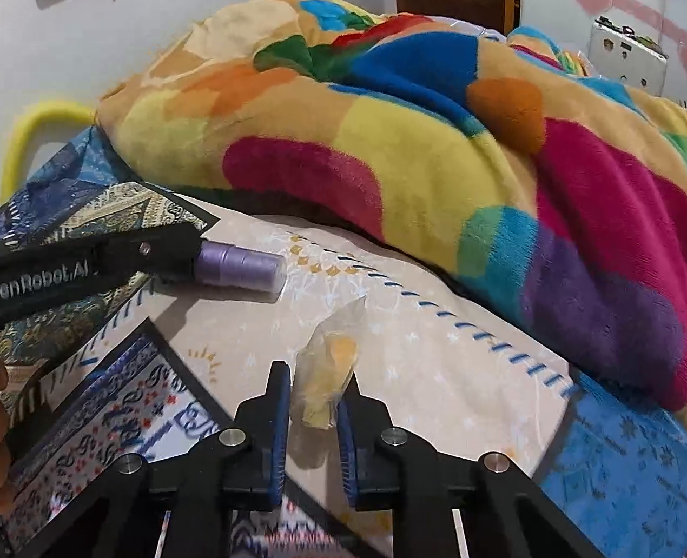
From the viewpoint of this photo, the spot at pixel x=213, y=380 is 13.5 centimeters away.
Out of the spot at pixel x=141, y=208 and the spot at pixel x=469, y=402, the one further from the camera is the spot at pixel x=141, y=208.
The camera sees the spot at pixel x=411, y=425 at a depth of 11.9 centimeters.
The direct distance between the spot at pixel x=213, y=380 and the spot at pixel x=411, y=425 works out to 8.7 centimeters.
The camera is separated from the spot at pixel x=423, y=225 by 19.8 centimeters.
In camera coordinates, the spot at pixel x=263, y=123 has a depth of 22.4 centimeters.
